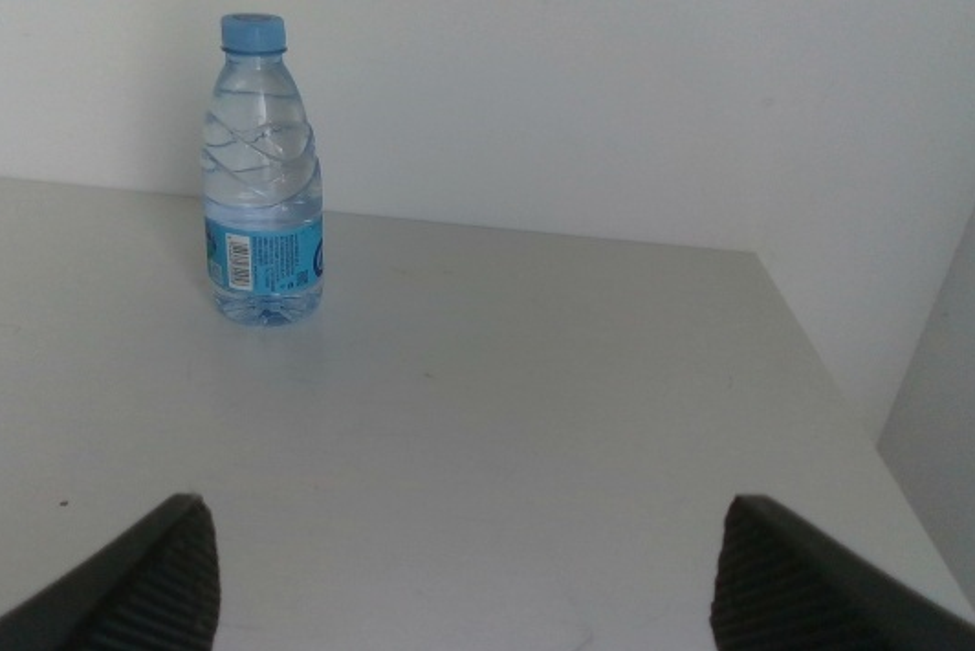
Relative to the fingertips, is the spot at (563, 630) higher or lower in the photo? lower
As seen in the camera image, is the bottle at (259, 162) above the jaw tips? yes
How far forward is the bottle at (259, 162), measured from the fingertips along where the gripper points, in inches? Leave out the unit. 13.8
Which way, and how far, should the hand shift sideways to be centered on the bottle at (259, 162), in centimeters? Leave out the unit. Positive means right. -9.9
